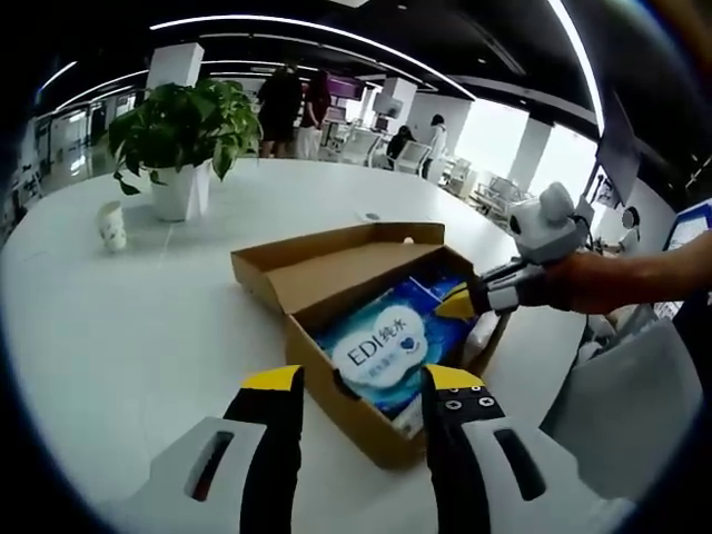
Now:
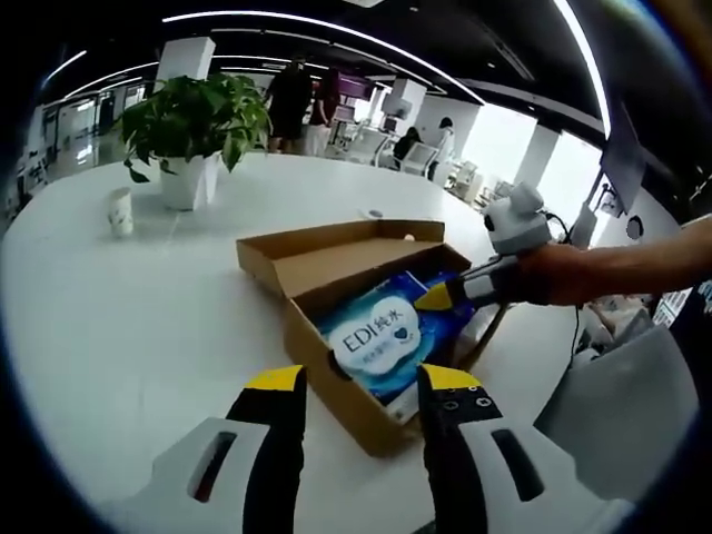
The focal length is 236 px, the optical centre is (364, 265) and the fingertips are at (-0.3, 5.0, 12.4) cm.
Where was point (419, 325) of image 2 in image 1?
[425, 334]
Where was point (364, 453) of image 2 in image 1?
[374, 466]
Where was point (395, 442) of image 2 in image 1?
[404, 456]
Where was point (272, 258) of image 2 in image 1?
[264, 270]
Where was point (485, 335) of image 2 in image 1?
[491, 340]
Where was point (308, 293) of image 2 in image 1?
[308, 308]
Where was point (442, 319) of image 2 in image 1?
[450, 327]
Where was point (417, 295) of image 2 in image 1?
[429, 304]
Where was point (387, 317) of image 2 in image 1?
[392, 327]
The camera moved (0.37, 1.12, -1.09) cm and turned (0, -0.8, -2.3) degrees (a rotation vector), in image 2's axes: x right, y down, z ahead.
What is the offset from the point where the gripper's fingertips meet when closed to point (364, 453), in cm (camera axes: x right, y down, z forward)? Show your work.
In image 1: (374, 466)
Lens distortion: too large to triangulate
Depth ≈ 17.7 cm
Right of the camera ≈ 0.0 cm
Down from the camera ≈ 18.5 cm
From the fingertips = (right, down, depth) - fingertips = (0.0, 18.5, 17.7) - (-0.3, 5.0, 12.4) = (0.3, 13.5, 5.3) cm
Between the fingers? no
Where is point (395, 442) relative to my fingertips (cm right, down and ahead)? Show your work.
In image 1: (404, 456)
Lens distortion: too large to triangulate
Depth ≈ 14.0 cm
Right of the camera ≈ 2.3 cm
Down from the camera ≈ 13.3 cm
From the fingertips = (right, down, depth) - fingertips = (2.3, 13.3, 14.0) - (-0.3, 5.0, 12.4) = (2.6, 8.3, 1.6) cm
Between the fingers? no
